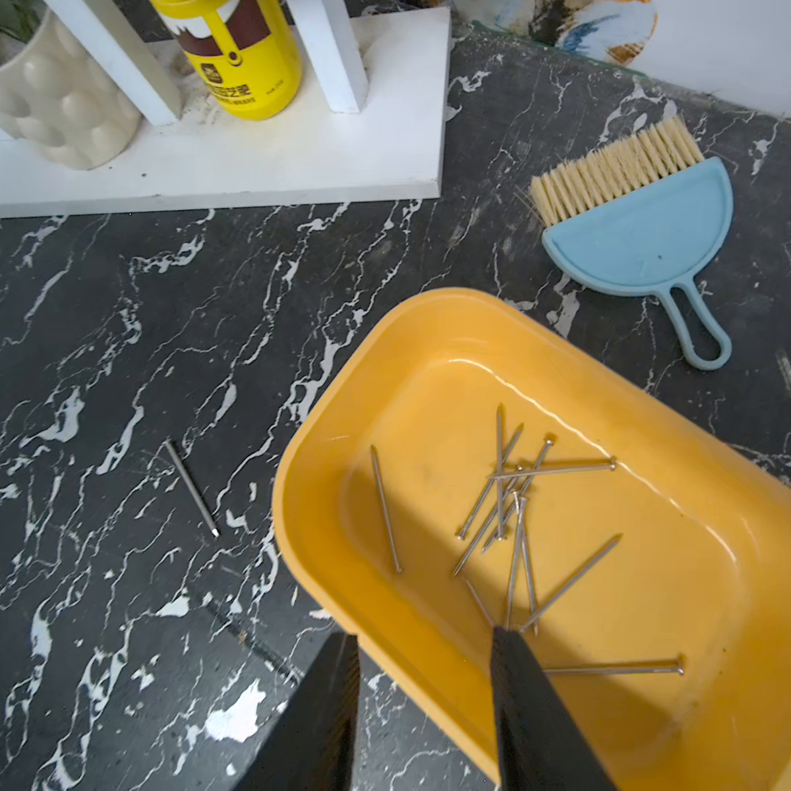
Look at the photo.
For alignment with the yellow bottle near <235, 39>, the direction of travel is left.
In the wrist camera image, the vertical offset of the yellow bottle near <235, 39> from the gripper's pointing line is 15.5 centimeters up.
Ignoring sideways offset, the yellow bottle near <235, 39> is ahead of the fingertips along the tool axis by 29.4 centimeters.
